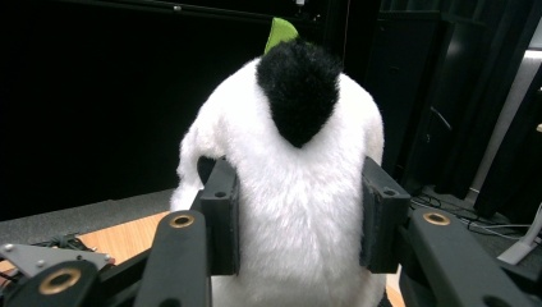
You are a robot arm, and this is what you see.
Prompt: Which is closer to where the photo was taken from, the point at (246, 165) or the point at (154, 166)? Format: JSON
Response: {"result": "point at (246, 165)"}

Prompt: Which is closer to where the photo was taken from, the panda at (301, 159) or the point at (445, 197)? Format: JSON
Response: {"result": "panda at (301, 159)"}

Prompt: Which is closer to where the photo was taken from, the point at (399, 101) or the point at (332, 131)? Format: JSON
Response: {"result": "point at (332, 131)"}

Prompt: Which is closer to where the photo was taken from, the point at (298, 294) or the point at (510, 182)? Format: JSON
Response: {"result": "point at (298, 294)"}

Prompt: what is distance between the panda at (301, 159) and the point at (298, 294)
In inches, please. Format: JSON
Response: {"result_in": 1.5}

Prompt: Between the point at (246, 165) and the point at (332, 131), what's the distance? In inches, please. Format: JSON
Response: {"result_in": 1.1}

